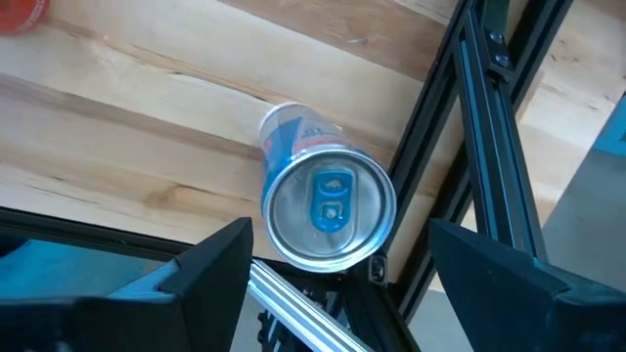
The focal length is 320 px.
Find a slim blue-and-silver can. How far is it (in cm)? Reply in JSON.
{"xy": [329, 195], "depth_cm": 12.2}
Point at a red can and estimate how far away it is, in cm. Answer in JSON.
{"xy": [22, 19], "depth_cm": 19.4}
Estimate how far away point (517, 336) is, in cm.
6.7
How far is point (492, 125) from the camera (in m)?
0.18
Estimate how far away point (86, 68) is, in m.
0.21
